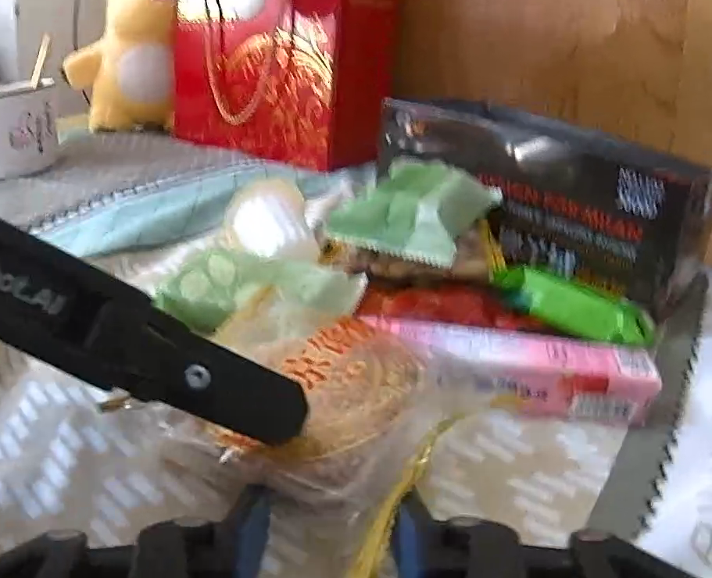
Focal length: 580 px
When the white mug at (16, 127) and the packet at (341, 397) are compared by camera distance, the farther is the white mug.
Between the packet at (341, 397) and the red gift bag at (278, 61), the distance is 41.6 cm.
The depth of the red gift bag at (278, 61) is 49.4 cm.
From where the picture was taken, the yellow plush toy at (130, 37) is about 55.8 cm away.
Pixel (320, 499) sits 14.9 cm from the camera.
From the lens, pixel (18, 67) is about 71.3 cm away.
The estimated depth of pixel (466, 80) from the camera is 51.4 cm.
